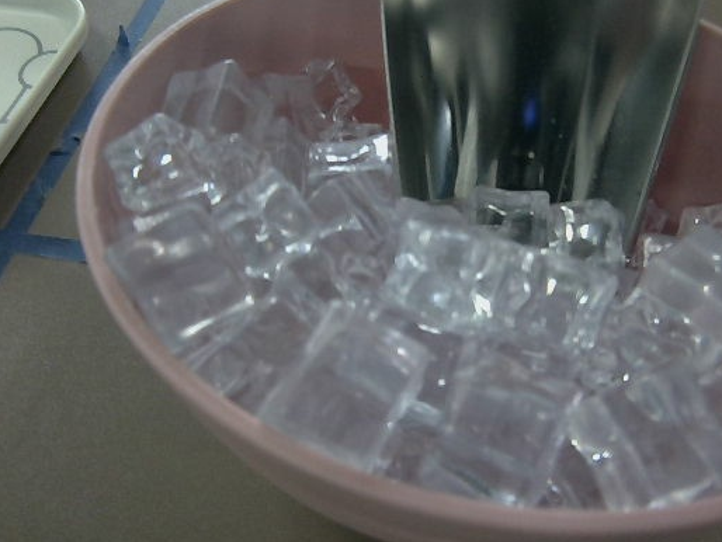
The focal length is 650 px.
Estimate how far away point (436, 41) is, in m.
0.181
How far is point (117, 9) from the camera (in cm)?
34.5
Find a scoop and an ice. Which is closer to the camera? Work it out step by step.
Scoop: at (538, 34), depth ≈ 17.4 cm
Ice: at (354, 382), depth ≈ 12.3 cm
Comparison: 12.3 < 17.4
Answer: ice
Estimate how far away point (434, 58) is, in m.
0.184
